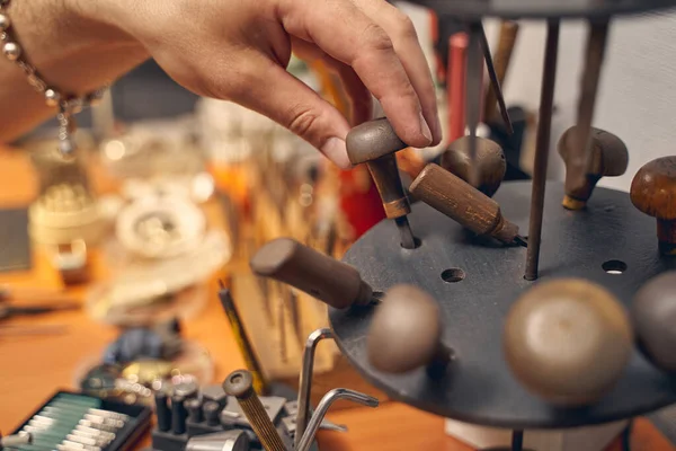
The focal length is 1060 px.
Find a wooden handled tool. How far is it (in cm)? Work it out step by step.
Pixel: (383, 169)
Edge pixels: (365, 122), (412, 248)
Apparent span = √((412 - 365)² + (248 - 122)²) = 134 px
True span ≈ 7.0 cm
Depth = focal length × true span / apparent span = 1060 × 7.0 / 134 = 55.4 cm
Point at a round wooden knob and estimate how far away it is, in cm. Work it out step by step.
Pixel: (568, 341)
Edge pixels: (509, 311), (622, 370)
Apparent span = √((622 - 509)² + (370 - 311)²) = 127 px
True span ≈ 5.3 cm
Depth = focal length × true span / apparent span = 1060 × 5.3 / 127 = 44.2 cm
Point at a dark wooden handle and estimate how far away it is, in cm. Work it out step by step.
Pixel: (311, 273)
Edge pixels: (258, 251), (371, 297)
Apparent span = √((371 - 258)² + (297 - 251)²) = 122 px
True span ≈ 5.7 cm
Depth = focal length × true span / apparent span = 1060 × 5.7 / 122 = 49.5 cm
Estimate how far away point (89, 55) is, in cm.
83.8
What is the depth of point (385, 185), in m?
0.57
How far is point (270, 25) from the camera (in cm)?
67.5
